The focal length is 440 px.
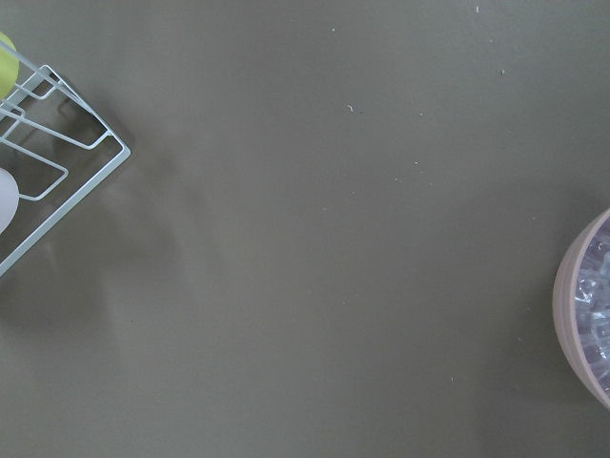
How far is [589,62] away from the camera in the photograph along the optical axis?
432mm

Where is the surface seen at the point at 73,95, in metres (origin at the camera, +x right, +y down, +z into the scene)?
(-0.226, -0.133, 0.432)

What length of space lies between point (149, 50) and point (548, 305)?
0.46 metres

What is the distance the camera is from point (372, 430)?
0.39 meters

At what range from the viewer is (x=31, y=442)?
1.341ft

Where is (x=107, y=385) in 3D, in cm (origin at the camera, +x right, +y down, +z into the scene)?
(-18.5, 14.4, 41.2)

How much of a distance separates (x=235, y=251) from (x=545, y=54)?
35.9cm

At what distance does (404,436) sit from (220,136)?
12.93 inches

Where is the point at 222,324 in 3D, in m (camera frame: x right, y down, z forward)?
(-0.077, 0.087, 0.415)

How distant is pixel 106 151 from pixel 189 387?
0.799 feet

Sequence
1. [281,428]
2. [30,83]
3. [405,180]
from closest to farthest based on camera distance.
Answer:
1. [281,428]
2. [405,180]
3. [30,83]

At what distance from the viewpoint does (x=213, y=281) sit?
1.381 feet

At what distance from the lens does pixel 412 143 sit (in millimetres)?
430

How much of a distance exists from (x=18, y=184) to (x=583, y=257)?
51.7 cm

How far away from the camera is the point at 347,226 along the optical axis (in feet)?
1.38

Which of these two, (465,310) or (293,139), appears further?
(293,139)

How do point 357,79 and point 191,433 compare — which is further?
point 357,79

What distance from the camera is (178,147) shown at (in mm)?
442

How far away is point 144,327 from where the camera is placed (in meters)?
0.42

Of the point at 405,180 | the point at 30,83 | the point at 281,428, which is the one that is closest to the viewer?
the point at 281,428

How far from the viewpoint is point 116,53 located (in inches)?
18.10

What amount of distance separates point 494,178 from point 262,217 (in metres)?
0.22
